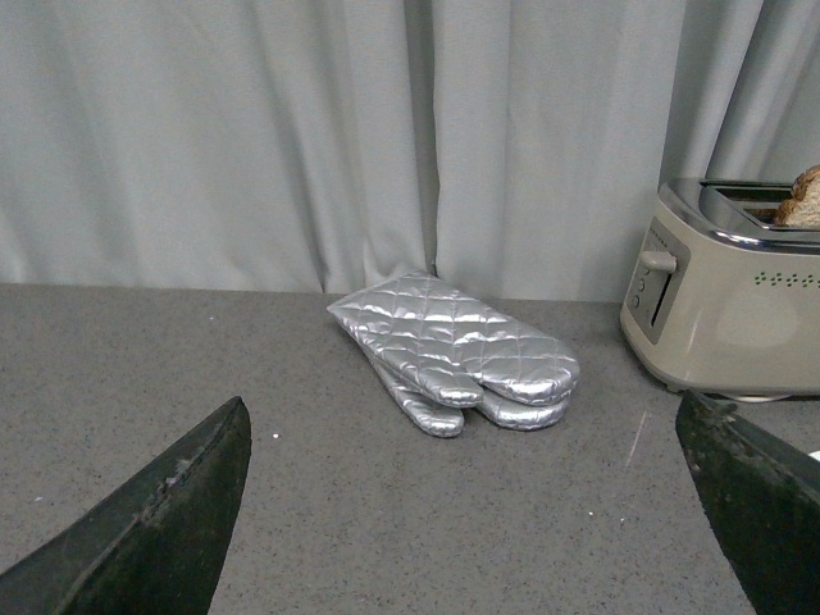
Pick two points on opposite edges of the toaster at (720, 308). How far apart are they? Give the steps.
Real size ≈ 23.6 cm
Opposite edges: (720, 181), (720, 392)
Size in the image = 392 − 181 = 211 px
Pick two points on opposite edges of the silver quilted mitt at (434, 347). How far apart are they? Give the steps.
Real size ≈ 27.8 cm
Opposite edges: (342, 300), (562, 413)
Size in the image = √((562 − 342)² + (413 − 300)²) = 247 px
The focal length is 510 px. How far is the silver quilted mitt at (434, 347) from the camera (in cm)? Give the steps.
Distance from the camera = focal length × real size ÷ size in the image = 510 × 27.8 ÷ 247 = 57.4 cm
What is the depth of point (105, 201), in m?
0.633
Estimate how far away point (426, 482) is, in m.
0.434
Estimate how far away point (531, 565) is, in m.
0.372
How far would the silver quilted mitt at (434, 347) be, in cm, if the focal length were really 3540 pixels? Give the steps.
Distance from the camera = focal length × real size ÷ size in the image = 3540 × 27.8 ÷ 247 = 398.4 cm
